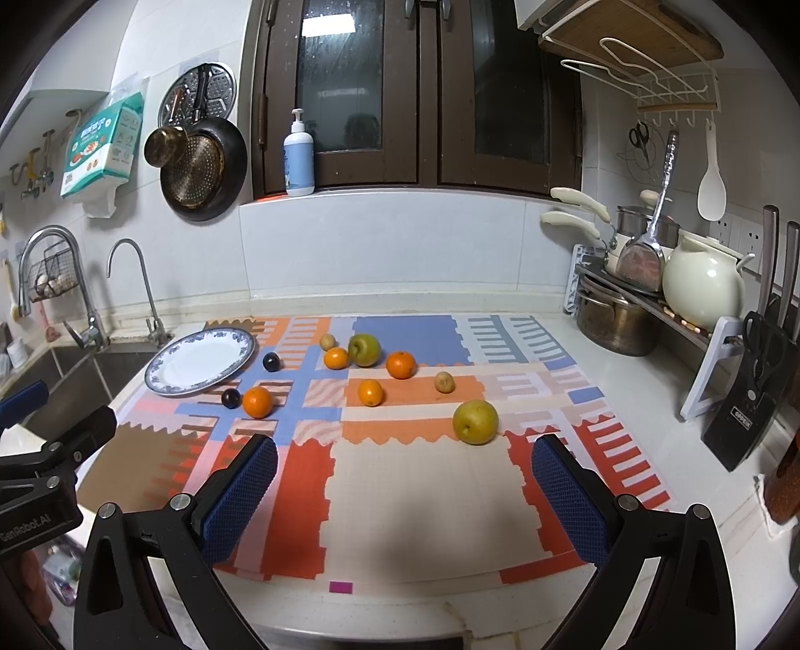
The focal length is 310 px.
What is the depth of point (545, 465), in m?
0.095
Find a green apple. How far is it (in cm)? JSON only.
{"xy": [476, 420], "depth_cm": 29.8}
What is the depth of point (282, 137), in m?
0.508
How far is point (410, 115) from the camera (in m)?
0.509
